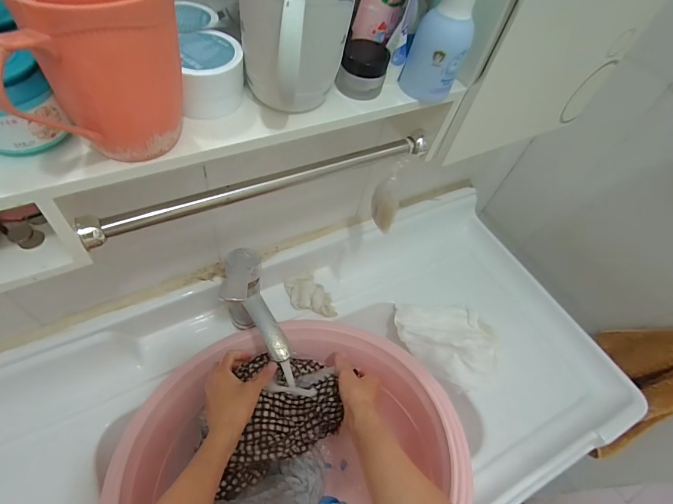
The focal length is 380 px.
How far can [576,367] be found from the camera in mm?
650

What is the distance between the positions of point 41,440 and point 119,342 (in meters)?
0.155

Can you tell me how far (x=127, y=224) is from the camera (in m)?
0.330

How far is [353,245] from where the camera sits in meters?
0.689

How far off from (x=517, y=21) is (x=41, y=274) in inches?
22.14

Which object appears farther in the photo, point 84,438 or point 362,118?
point 84,438

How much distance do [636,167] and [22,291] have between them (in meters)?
0.932

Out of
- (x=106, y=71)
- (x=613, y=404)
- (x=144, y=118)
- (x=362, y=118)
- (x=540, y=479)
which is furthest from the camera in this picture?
(x=613, y=404)

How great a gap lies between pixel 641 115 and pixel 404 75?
0.486m

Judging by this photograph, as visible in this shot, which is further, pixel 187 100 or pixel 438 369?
pixel 438 369

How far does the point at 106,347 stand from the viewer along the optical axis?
53.3cm

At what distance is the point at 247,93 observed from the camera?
33.2 centimetres

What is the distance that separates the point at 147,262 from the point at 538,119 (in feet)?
1.885

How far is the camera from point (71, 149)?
265 mm

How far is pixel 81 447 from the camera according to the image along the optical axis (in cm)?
50.1

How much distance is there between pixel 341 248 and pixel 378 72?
0.362 metres

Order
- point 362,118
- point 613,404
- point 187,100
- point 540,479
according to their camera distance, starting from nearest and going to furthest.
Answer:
point 187,100 → point 362,118 → point 540,479 → point 613,404

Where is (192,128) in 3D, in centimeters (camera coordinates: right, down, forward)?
(-11.8, -10.1, 30.3)

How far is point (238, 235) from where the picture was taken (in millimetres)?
554

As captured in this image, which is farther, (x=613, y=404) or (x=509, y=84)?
(x=613, y=404)

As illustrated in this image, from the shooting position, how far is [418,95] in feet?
1.221

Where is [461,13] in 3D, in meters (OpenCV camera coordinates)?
(0.101, -0.197, 0.325)

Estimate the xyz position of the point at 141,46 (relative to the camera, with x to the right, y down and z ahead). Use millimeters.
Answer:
(-107, -113, 201)
